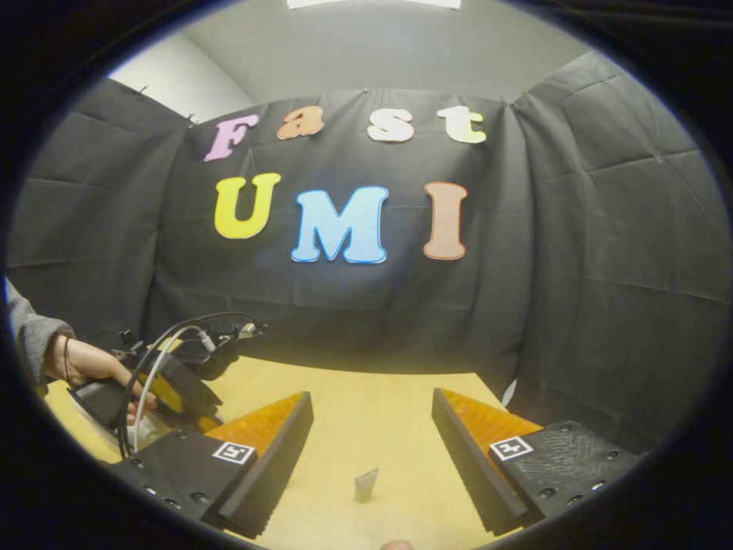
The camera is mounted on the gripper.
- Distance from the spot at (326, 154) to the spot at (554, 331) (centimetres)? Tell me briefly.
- distance from the spot at (554, 331) to the spot at (326, 154) is roughly 105.9cm
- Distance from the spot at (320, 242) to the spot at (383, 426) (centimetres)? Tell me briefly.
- distance from the spot at (383, 426) to the spot at (320, 242) is roughly 65.4cm
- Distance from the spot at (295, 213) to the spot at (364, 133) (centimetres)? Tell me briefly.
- distance from the spot at (364, 133) to the spot at (295, 213) is roughly 45.2cm
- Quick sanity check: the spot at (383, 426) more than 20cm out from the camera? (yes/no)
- Yes
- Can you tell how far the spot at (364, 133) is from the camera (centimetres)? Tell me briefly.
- The distance between the lens and the spot at (364, 133) is 80.3cm.
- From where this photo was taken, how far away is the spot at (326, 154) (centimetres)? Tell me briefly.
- The distance between the lens and the spot at (326, 154) is 81.7cm.
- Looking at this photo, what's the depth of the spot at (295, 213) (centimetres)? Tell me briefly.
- The z-distance from the camera to the spot at (295, 213) is 82.5cm.
